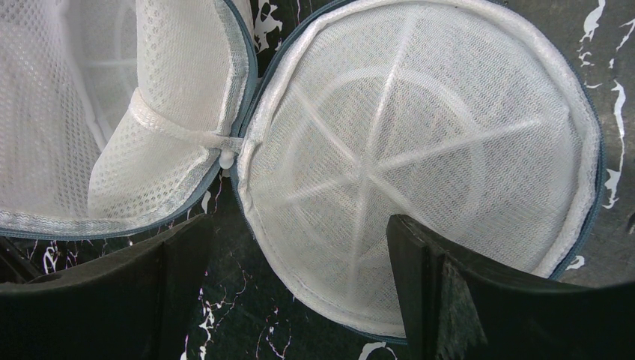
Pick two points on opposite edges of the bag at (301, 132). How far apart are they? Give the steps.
Actual span ≈ 13.8 cm
Endpoints: (301, 24), (301, 300)
Span in pixels = 300 − 24 = 276 px
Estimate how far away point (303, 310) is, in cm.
18.4
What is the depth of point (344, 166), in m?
0.16
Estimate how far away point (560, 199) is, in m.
0.12
